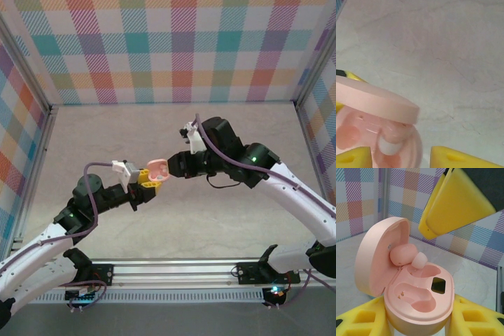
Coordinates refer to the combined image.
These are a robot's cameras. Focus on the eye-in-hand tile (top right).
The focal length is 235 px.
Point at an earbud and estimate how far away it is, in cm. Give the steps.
Location: (391, 143)
Opposite edges: (380, 133), (404, 141)
Span in the image = √((404 - 380)² + (141 - 133)²) = 25 px
Real span ≈ 1.3 cm
Depth = focal length × real span / span in the image = 235 × 1.3 / 25 = 12.2 cm
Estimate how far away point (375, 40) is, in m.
0.547
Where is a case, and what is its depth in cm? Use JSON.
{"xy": [364, 96], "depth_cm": 9.5}
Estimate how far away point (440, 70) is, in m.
0.432
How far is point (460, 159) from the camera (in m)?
0.077
